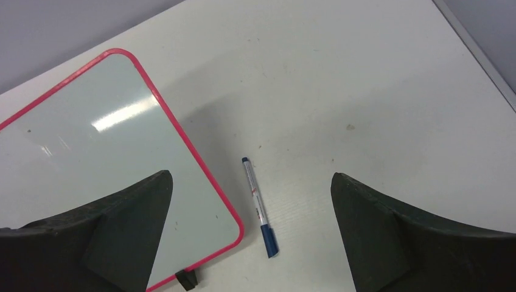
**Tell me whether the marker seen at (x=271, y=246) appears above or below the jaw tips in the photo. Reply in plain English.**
In the photo, the marker seen at (x=271, y=246) is below the jaw tips.

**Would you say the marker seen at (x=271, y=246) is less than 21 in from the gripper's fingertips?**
Yes

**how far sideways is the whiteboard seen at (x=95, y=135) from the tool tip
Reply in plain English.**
Best guess: 7.4 in to the left.

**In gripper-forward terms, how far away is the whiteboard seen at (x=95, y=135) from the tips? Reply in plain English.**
Around 5.1 in to go.

